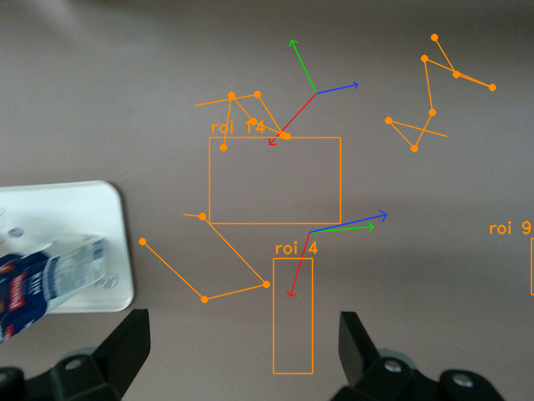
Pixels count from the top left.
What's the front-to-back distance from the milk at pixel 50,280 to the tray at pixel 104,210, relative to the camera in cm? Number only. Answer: 9.3
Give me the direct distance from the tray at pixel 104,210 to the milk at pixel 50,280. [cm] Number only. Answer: 13.4
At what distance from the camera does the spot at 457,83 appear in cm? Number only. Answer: 44.3
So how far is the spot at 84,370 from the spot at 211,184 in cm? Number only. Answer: 40.7
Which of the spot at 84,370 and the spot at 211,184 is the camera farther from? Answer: spot at 211,184
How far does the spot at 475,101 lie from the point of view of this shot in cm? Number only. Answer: 44.4
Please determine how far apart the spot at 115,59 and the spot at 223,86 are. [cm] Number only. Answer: 17.2
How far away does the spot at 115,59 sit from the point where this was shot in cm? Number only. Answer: 48.7
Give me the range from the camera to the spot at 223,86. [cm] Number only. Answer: 47.7
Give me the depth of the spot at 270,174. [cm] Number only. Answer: 48.9
